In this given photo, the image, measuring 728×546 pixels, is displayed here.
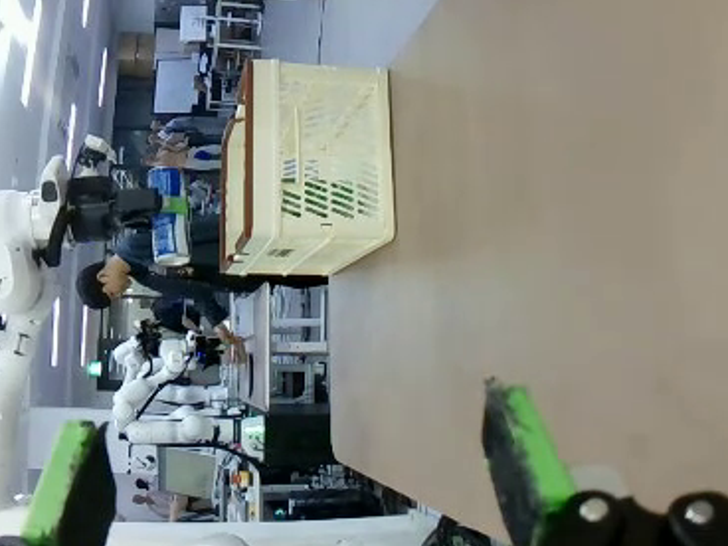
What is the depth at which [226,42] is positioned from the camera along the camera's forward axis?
4.643 metres

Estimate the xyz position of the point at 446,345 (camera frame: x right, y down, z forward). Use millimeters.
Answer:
(94, 82, 800)

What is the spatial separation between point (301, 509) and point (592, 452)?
109.06 inches

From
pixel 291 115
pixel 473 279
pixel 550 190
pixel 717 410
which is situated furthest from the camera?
pixel 291 115

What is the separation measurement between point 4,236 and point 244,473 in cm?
212.8

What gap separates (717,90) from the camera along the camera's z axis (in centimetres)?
38.7

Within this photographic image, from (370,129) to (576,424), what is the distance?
0.562 meters

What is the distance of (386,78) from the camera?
1.001 m

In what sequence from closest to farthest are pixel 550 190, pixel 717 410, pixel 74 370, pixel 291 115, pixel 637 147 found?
pixel 717 410, pixel 637 147, pixel 550 190, pixel 291 115, pixel 74 370

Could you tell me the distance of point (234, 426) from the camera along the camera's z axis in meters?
2.866

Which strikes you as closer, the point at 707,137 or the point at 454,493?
the point at 707,137

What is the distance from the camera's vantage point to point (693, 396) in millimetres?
413

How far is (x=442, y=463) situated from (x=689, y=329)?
1.424 feet

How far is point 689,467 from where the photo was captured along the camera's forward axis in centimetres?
41.0

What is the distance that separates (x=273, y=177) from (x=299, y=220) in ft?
0.219

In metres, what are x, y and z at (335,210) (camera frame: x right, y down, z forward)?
(-0.038, -0.083, 0.944)

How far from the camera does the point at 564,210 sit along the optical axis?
0.567 m

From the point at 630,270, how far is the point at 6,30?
14.024 ft

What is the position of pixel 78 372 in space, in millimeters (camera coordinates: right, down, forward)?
(-2109, 771, 4955)

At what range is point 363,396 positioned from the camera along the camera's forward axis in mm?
1107

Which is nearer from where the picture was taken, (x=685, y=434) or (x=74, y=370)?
(x=685, y=434)

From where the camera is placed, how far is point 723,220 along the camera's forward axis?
39.1 cm
